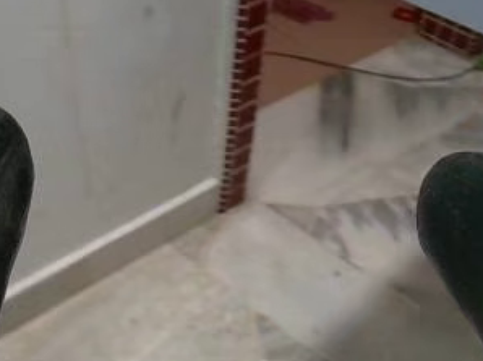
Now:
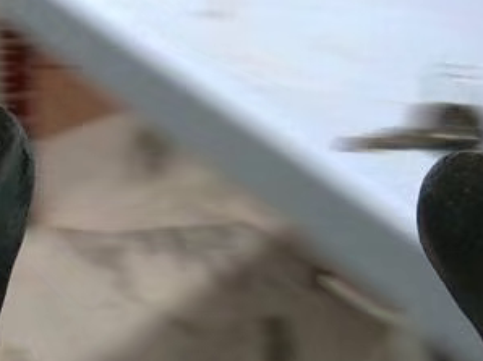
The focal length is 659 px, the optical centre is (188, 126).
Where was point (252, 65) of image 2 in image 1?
out of view
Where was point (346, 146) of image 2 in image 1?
out of view
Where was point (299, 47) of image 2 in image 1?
out of view
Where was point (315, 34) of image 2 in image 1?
out of view
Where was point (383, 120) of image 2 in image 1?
out of view
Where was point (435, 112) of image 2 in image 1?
out of view
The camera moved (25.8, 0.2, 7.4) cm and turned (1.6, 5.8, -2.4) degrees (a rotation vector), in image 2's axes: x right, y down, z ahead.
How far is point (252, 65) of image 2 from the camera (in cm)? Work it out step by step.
Match in image 1: out of view, so can't triangulate
Estimated depth ≈ 36.0 cm
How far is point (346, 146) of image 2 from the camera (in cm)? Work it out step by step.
Match in image 1: out of view, so can't triangulate
Estimated depth ≈ 31.2 cm
